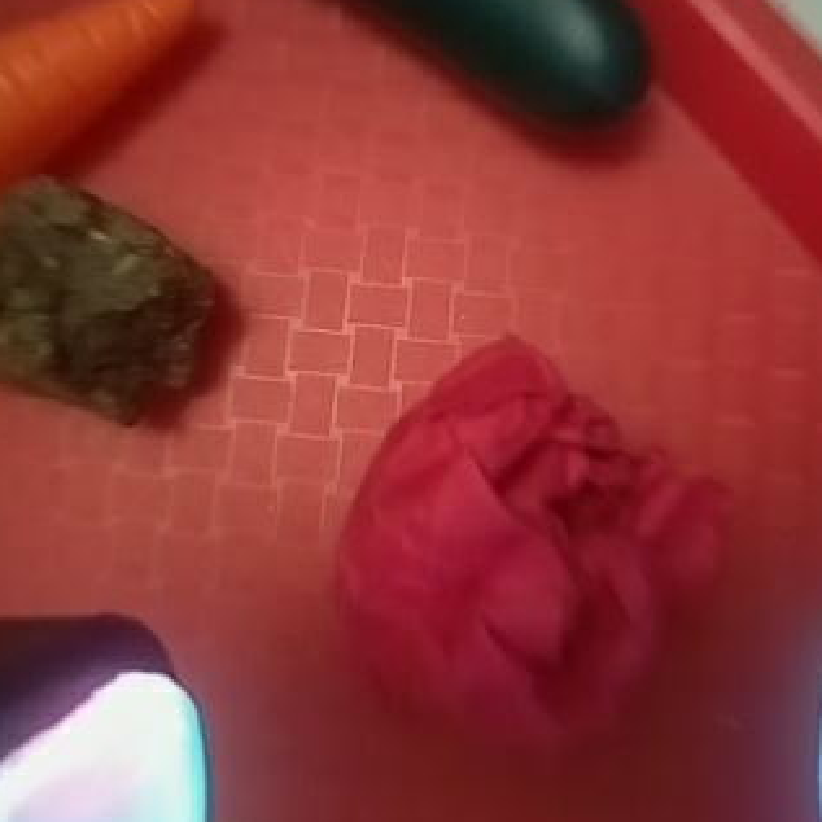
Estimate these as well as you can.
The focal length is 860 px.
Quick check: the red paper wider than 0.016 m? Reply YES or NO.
YES
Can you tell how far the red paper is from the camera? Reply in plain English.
It's roughly 0.092 m from the lens.
